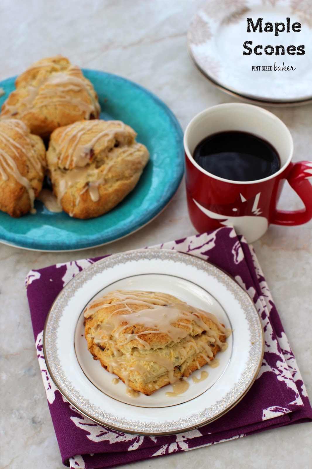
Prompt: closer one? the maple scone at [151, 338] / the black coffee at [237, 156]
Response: the maple scone

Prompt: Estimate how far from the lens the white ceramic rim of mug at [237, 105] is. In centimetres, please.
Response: 58.0 cm

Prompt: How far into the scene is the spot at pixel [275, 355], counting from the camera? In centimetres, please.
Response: 53.2 cm

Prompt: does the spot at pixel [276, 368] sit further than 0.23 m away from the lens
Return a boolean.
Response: true

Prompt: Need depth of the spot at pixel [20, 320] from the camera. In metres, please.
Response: 0.575 m

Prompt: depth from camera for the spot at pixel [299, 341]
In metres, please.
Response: 0.557 m

